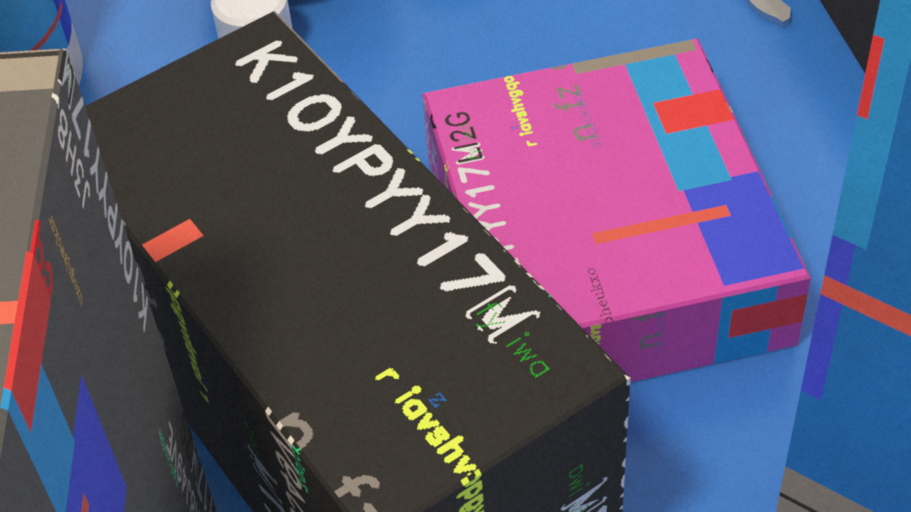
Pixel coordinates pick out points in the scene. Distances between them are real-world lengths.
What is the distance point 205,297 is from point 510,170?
0.109 meters

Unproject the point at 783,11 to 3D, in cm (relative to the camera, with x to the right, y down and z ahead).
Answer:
(9.7, -7.3, 48.6)

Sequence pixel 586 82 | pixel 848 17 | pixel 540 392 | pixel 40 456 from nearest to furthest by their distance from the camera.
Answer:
pixel 40 456, pixel 540 392, pixel 586 82, pixel 848 17

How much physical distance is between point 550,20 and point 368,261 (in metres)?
0.176

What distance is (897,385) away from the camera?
27.7cm

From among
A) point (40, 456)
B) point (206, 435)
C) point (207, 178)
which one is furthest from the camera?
point (206, 435)

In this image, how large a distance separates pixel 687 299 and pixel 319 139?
96 mm

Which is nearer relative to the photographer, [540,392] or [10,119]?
[10,119]

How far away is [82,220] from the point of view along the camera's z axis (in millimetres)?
264

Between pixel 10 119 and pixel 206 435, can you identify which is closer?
pixel 10 119

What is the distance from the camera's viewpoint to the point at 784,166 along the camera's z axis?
0.452 meters

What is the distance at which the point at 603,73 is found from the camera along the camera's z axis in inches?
17.21

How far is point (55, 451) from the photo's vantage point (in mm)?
239

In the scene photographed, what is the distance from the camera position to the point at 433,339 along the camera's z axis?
32.6 cm

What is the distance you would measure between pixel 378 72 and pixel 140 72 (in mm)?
71

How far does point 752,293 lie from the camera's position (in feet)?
1.284

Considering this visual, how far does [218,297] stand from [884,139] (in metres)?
0.149

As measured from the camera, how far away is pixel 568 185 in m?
0.413

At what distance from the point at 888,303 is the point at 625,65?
186mm

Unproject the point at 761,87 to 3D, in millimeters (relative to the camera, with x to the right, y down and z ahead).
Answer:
(88, -48, 471)

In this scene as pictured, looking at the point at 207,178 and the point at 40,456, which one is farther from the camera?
the point at 207,178

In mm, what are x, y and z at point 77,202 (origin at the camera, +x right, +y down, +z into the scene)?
(-60, -9, 261)

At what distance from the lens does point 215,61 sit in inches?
14.91
